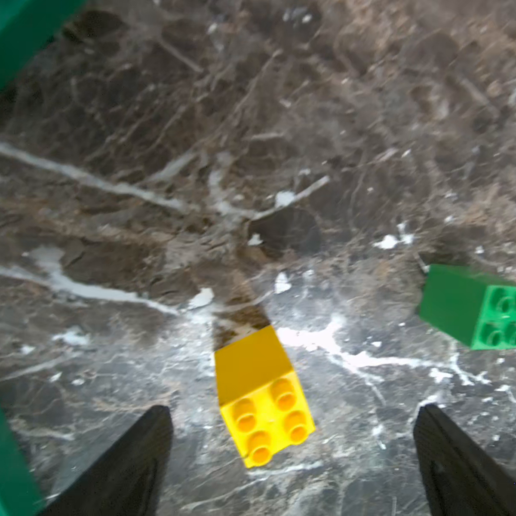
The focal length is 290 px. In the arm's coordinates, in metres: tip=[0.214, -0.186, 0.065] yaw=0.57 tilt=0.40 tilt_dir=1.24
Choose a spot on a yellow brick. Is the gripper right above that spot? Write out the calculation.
Yellow brick: at (264, 407)
Going straight down, the gripper lands at: (275, 386)
Error right in the picture ≈ -0.004 m
Error up in the picture ≈ -0.007 m
Picture right, in the arm's axes = (cos(yaw), sin(yaw)) = (cos(0.57), sin(0.57)) = (0.842, 0.540)
Picture up, in the arm's axes = (-sin(yaw), cos(yaw)) = (-0.540, 0.842)
Move = error right × picture right + error up × picture up = -0.004 × (0.842, 0.540) + (-0.007) × (-0.540, 0.842) = (0.000, -0.008) m
Target = tip + move = (0.214, -0.186) + (0.000, -0.008) = (0.214, -0.194) m
Length of the move = √(0.000² + (-0.008)²) = 0.008 m
Lined up (within 0.02 m)? 0.008 < 0.02, so yes
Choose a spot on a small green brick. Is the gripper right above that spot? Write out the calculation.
Small green brick: at (479, 307)
Going straight down, the gripper lands at: (275, 386)
Error right in the picture ≈ 0.103 m
Error up in the picture ≈ 0.017 m
Picture right, in the arm's axes = (cos(yaw), sin(yaw)) = (cos(0.57), sin(0.57)) = (0.842, 0.540)
Picture up, in the arm's axes = (-sin(yaw), cos(yaw)) = (-0.540, 0.842)
Move = error right × picture right + error up × picture up = 0.103 × (0.842, 0.540) + 0.017 × (-0.540, 0.842) = (0.078, 0.070) m
Target = tip + move = (0.214, -0.186) + (0.078, 0.070) = (0.292, -0.116) m
Length of the move = √(0.078² + 0.070²) = 0.105 m
Lined up (within 0.02 m)? 0.105 ≥ 0.02, so no
